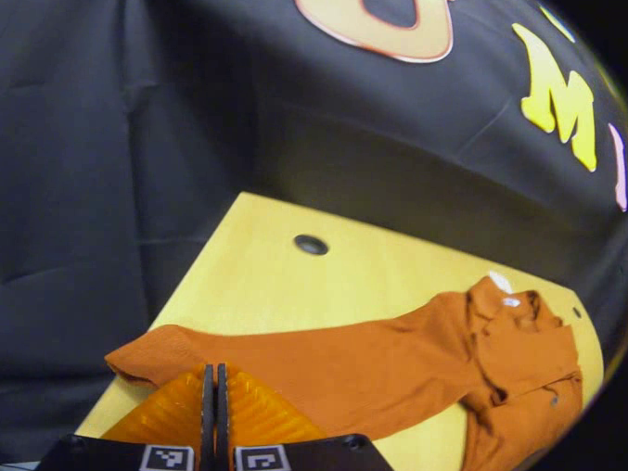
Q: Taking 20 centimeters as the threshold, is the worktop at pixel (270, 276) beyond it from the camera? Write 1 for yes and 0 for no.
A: 1
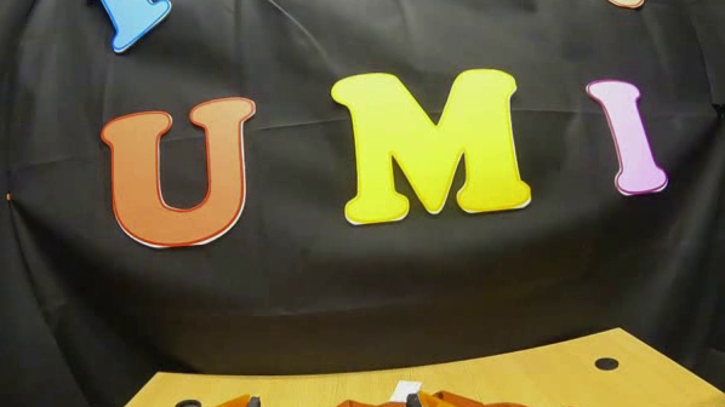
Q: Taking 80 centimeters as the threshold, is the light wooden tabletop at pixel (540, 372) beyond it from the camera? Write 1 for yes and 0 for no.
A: 0
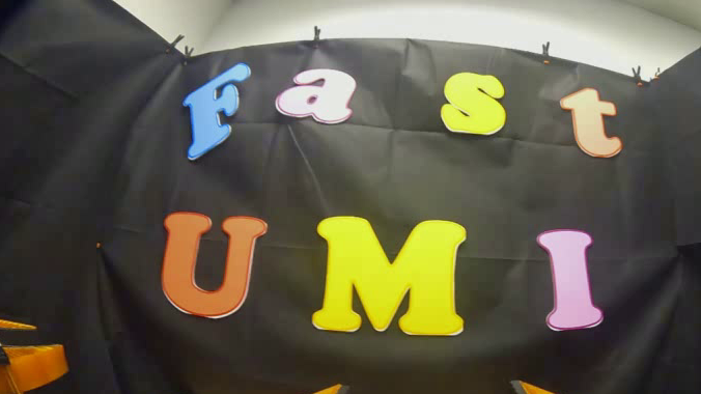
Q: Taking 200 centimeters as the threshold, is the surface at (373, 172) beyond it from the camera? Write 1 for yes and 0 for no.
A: 0
